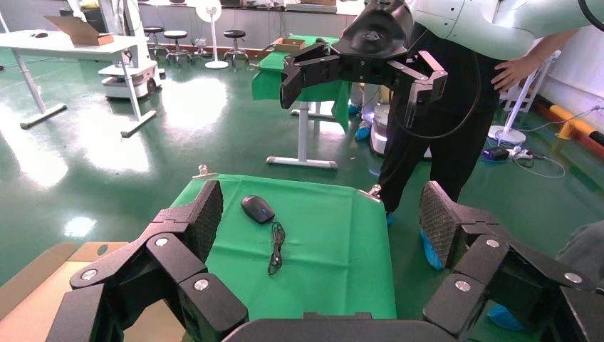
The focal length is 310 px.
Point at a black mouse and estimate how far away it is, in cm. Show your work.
Pixel: (256, 209)
Edges: (245, 197), (269, 221)
Apparent span = √((269 - 245)² + (221 - 197)²) = 34 px
Real span ≈ 9.4 cm
Depth = focal length · real span / apparent span = 310 · 9.4 / 34 = 85.7 cm
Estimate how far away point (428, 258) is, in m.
1.587
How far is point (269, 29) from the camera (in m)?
4.650
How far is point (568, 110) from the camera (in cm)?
309.2
